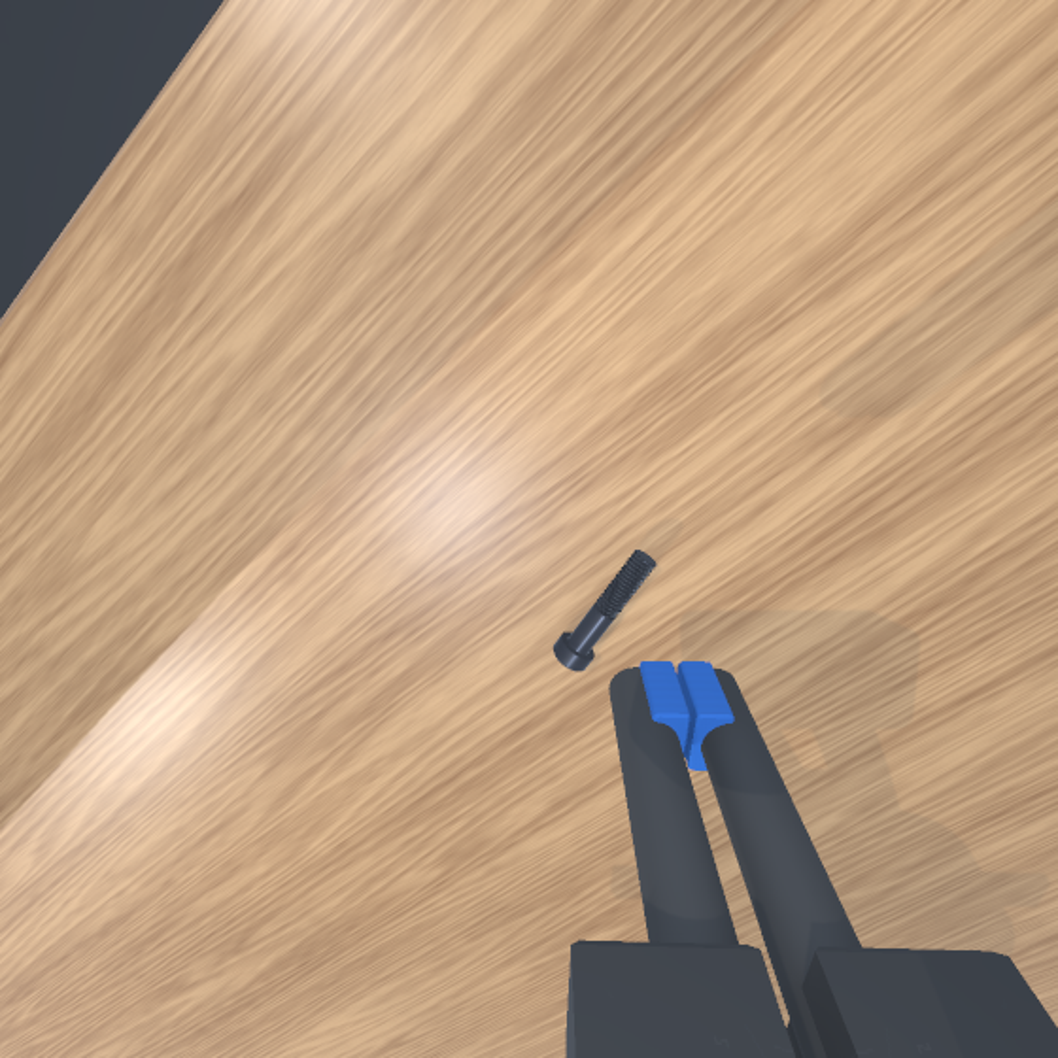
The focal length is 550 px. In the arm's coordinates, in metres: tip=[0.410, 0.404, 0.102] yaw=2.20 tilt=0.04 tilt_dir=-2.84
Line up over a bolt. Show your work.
Bolt: pixel (603, 613)
Where the gripper would land: (635, 584)
Gap right in the image ≈ -0.008 m
Gap up in the image ≈ -0.010 m
Image right, in the arm's axes = (cos(yaw), sin(yaw)) = (cos(2.20), sin(2.20)) = (-0.589, 0.808)
Image up, in the arm's axes = (-sin(yaw), cos(yaw)) = (-0.808, -0.589)
Move = gap right × image right + gap up × image up = -0.008 × (-0.589, 0.808) + (-0.010) × (-0.808, -0.589) = (0.013, -0.001) m
Target = tip + move = (0.410, 0.404) + (0.013, -0.001) = (0.423, 0.403) m
Distance to move = √(0.013² + (-0.001)²) = 0.013 m
Lined up to begin with (within 0.02 m)? 0.013 < 0.02, so yes
